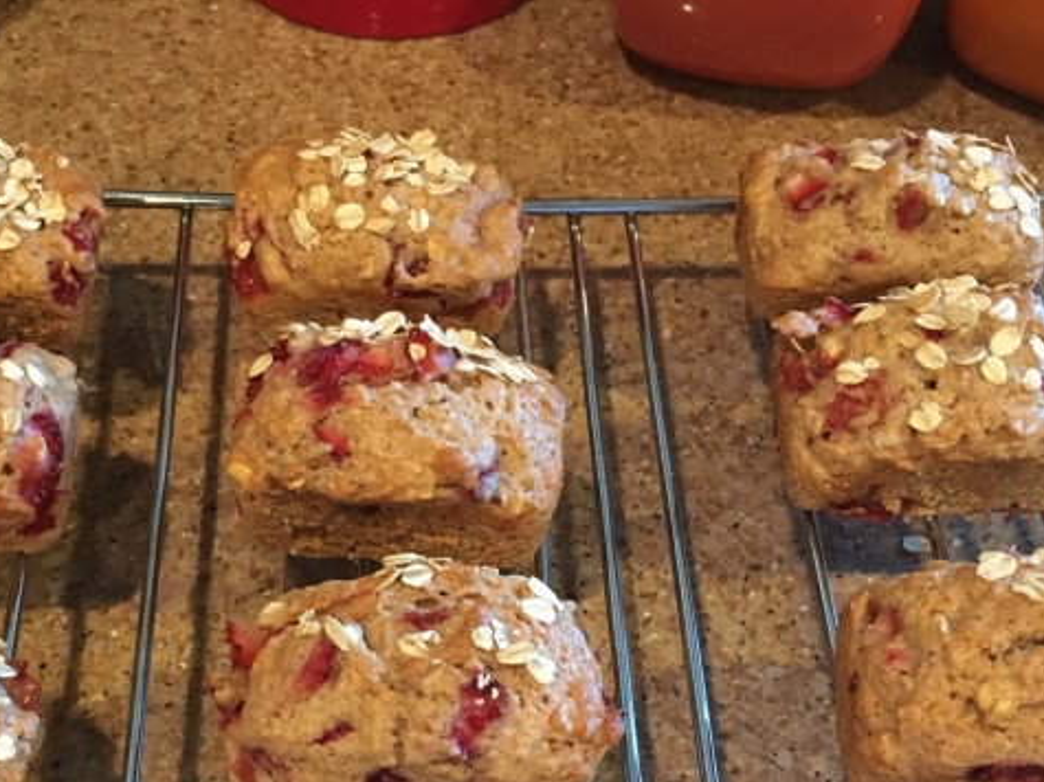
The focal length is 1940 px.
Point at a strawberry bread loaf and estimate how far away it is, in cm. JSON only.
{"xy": [416, 704], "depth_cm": 46.4}
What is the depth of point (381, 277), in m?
0.547
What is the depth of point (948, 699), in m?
0.477
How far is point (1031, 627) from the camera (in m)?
0.481
